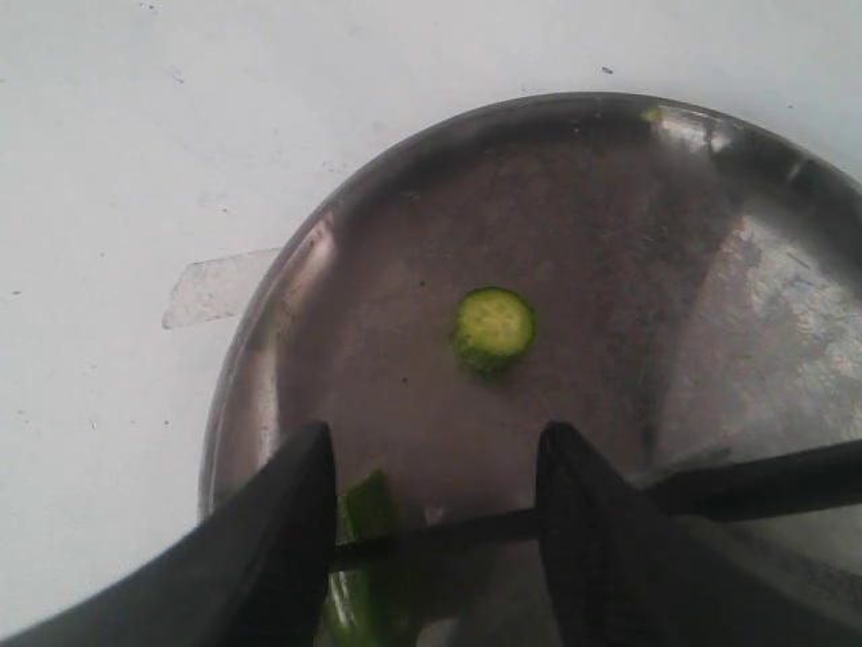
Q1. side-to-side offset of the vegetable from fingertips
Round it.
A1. left by 2 centimetres

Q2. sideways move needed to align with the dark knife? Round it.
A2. right by 1 centimetre

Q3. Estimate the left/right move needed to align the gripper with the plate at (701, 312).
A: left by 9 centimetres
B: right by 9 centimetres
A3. B

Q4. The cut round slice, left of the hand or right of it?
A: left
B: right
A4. B

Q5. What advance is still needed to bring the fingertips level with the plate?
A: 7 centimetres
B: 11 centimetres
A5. B

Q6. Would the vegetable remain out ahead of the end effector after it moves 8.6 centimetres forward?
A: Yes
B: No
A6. B

